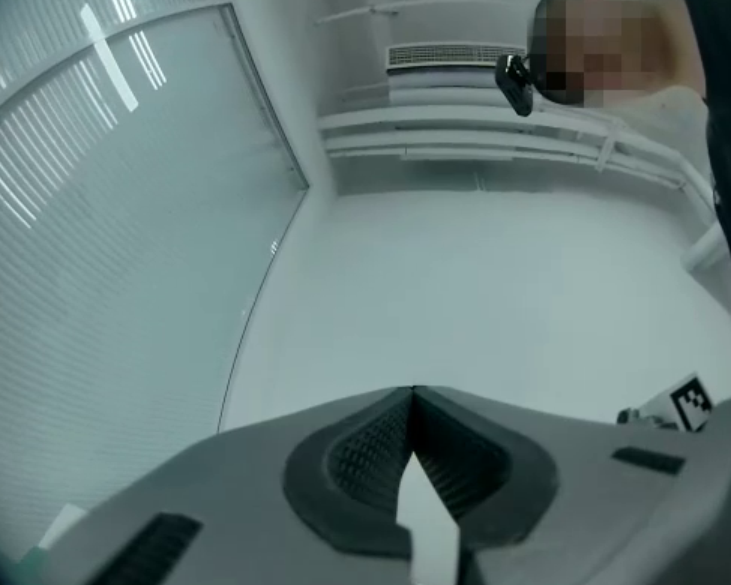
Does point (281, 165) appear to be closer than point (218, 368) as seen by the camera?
No

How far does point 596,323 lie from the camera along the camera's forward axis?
802 mm

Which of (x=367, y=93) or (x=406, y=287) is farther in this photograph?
(x=367, y=93)

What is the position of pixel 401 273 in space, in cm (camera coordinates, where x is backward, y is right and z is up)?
(-124.4, 19.9, 10.4)

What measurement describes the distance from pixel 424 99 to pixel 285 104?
0.828 meters

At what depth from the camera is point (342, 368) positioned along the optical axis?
1.088 meters

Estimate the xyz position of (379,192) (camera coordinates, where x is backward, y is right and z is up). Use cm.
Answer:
(-163.2, 8.8, 76.4)

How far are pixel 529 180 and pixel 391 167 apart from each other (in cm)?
116.3

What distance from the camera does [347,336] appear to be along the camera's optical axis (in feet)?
3.792

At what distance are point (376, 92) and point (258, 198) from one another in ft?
4.216

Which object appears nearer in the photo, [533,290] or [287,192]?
[533,290]

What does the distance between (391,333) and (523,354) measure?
2.098 feet

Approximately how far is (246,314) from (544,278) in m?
1.511

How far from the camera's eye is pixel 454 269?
46.18 inches

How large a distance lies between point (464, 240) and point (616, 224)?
4.010 ft

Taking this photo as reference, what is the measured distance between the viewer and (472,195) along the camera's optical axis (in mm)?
1400

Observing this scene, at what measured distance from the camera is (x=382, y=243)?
4.538 ft

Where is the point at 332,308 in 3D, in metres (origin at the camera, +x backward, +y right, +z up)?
(-1.254, -0.181, -0.087)

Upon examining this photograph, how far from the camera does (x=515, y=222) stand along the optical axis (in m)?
1.207

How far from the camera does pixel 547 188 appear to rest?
4.170 ft

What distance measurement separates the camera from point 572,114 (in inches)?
32.38
